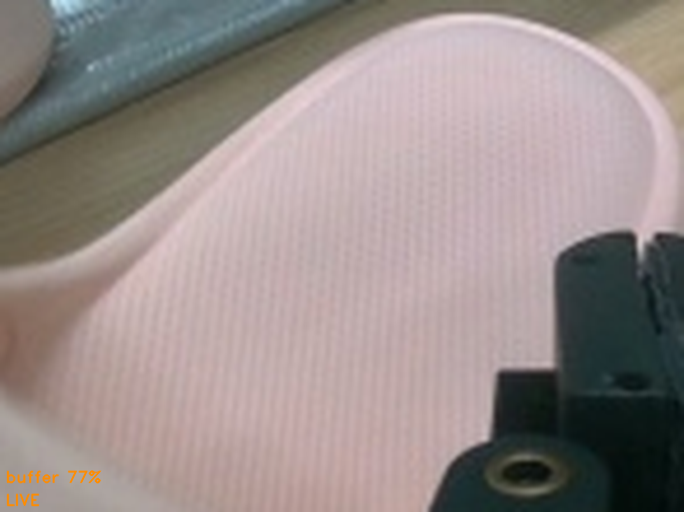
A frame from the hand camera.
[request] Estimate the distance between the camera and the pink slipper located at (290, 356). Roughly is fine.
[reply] 0.17 metres
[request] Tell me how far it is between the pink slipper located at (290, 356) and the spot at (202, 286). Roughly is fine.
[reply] 0.02 metres
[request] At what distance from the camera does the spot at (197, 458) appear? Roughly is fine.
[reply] 0.17 metres
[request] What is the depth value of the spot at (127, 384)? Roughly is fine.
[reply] 0.17 metres
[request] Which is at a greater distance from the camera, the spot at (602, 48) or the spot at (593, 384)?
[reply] the spot at (602, 48)
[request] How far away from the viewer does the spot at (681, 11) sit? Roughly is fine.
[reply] 0.25 metres
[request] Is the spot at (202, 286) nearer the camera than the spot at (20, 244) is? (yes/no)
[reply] yes
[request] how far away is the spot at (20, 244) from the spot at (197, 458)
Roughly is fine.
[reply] 0.08 metres
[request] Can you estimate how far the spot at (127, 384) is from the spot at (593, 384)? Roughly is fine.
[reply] 0.11 metres
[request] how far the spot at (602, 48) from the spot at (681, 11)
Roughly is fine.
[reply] 0.03 metres
